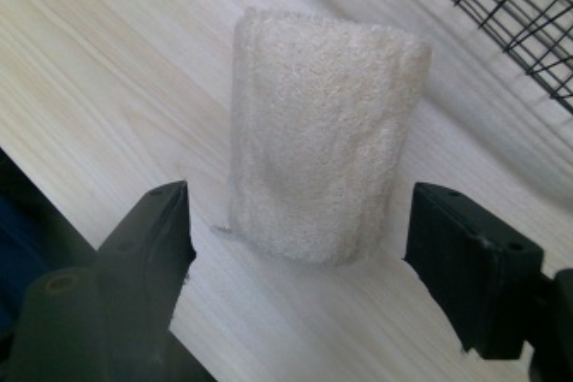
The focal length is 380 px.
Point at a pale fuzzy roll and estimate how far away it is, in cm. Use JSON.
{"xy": [331, 74], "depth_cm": 10.6}
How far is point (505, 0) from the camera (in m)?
0.145
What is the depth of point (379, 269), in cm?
16.8
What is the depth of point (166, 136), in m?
0.193
